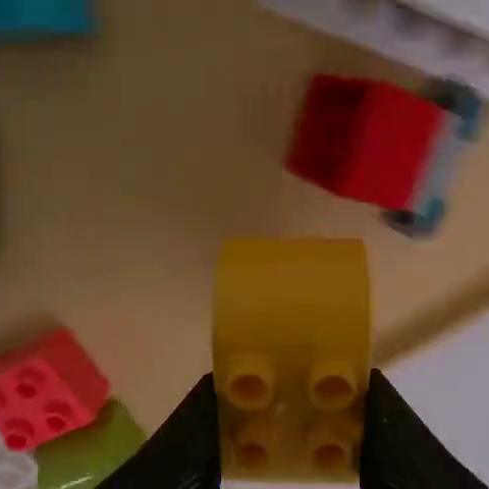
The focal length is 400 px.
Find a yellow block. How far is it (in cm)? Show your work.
Position in the image: (290, 306)
Opposite edges: (213, 358), (370, 360)
Size in the image = sqrt((370 - 213)**2 + (360 - 358)**2) = 157 px
Actual size ~ 3.2 cm
Depth = focal length * actual size / size in the image = 400 * 3.2 / 157 = 8.2 cm
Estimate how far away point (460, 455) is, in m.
0.19
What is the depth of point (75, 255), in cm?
14.1
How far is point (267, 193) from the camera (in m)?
0.14
